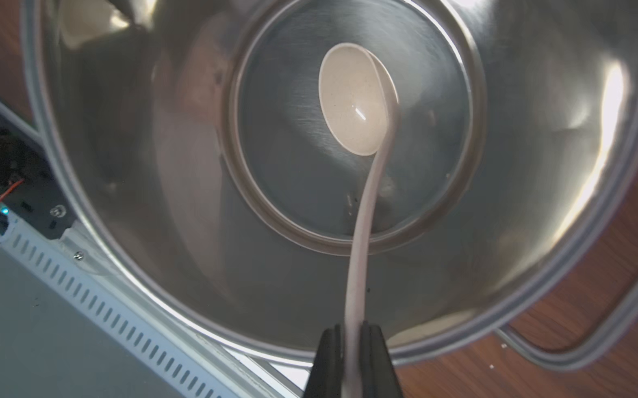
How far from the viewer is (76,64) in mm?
146

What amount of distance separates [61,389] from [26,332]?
7.8cm

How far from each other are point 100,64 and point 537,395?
44.8 cm

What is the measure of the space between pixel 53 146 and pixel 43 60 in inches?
1.35

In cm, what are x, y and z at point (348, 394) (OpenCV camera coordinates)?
(0.8, 4.6, 6.9)

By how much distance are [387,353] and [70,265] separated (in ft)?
1.378

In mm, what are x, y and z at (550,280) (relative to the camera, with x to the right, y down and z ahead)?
(97, 32, 108)

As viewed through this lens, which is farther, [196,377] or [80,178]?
[196,377]

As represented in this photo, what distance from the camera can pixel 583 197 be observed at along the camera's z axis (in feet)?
0.366

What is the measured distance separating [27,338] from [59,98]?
39.2 cm

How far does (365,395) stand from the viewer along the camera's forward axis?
6.7cm

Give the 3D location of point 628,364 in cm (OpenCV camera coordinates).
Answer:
(30.9, 15.5, 25.2)

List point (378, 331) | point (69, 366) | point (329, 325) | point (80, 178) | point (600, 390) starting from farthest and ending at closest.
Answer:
point (69, 366) → point (600, 390) → point (329, 325) → point (80, 178) → point (378, 331)

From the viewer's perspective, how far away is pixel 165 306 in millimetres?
133

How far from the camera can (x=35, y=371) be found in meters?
0.373

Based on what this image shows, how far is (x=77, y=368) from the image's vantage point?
1.191 ft

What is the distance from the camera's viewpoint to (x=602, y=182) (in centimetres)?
10.5

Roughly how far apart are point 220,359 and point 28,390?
0.252 meters

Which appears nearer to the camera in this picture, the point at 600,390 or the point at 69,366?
the point at 600,390

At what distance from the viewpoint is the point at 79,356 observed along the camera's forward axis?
14.23 inches

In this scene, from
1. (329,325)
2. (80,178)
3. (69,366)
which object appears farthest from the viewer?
(69,366)

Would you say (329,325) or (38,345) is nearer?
(329,325)

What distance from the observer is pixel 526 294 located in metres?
0.110
